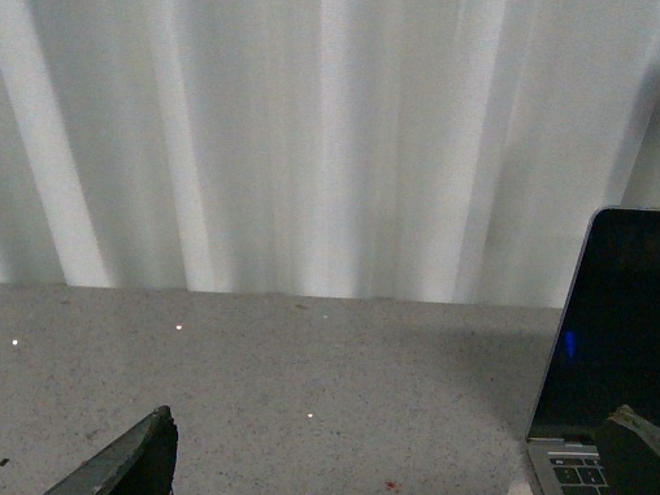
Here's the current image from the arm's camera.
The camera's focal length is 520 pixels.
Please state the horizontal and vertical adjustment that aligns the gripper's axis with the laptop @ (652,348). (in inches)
To line the gripper up with the laptop @ (652,348) in its own frame, it should move 8.7 in to the right and 5.5 in down.
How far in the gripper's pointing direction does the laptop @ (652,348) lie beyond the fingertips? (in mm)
Around 238 mm forward.
